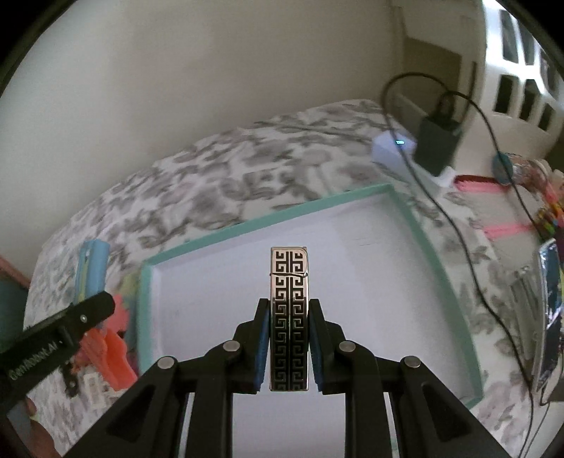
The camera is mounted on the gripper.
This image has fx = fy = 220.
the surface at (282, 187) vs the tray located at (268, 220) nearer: the tray located at (268, 220)
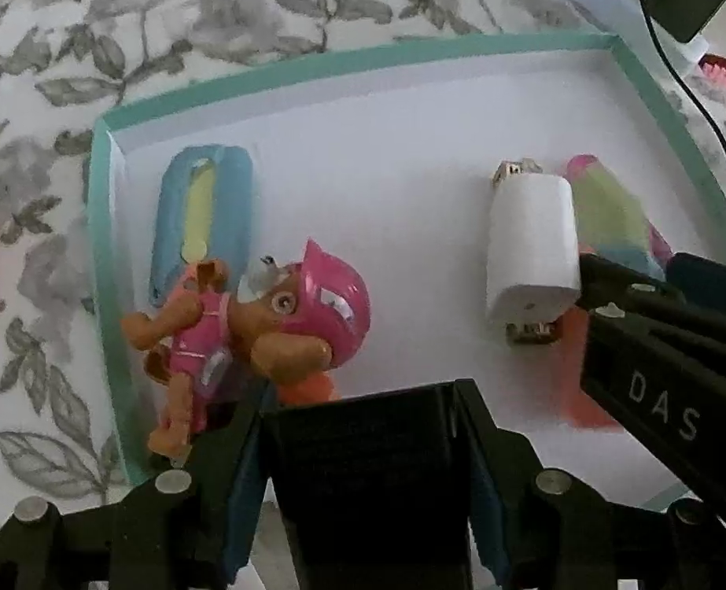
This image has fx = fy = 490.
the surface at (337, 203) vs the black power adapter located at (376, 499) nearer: the black power adapter located at (376, 499)
